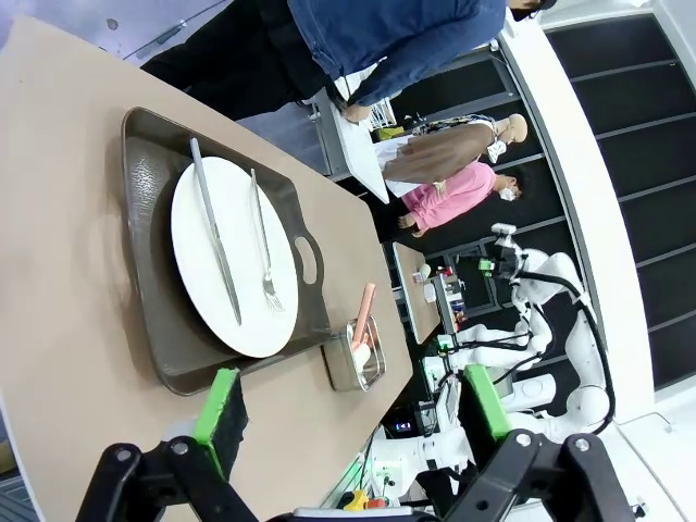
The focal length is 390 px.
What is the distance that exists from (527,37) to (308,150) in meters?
3.537

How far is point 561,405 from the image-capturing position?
171.99 inches

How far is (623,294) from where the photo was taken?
149.13 inches

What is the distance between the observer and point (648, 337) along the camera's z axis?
3.624 meters

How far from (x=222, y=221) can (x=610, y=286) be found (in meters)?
4.670

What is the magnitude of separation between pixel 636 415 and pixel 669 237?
2.155m

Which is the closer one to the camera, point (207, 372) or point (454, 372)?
point (207, 372)

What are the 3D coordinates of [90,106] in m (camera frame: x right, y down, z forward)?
(-0.253, -0.159, 0.310)

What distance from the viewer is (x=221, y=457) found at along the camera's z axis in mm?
104

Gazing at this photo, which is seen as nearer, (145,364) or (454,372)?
(145,364)

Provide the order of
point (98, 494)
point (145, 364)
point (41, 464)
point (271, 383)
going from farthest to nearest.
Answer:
point (271, 383), point (145, 364), point (41, 464), point (98, 494)

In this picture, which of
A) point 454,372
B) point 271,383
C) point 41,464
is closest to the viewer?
point 41,464

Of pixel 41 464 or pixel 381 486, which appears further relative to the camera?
pixel 381 486

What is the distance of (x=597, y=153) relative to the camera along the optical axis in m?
3.917

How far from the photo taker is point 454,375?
2.132m

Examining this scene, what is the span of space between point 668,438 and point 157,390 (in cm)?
444.0

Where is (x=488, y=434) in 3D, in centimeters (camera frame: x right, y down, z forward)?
(4.3, 5.1, 10.8)

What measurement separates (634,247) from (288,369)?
4.686 m

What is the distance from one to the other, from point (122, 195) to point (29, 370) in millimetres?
195

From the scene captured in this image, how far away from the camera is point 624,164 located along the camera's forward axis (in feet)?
12.368

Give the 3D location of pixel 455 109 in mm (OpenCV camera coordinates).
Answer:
(1398, -2039, 4718)

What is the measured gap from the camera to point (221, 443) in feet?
0.347

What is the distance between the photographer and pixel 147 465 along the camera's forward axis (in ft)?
0.283
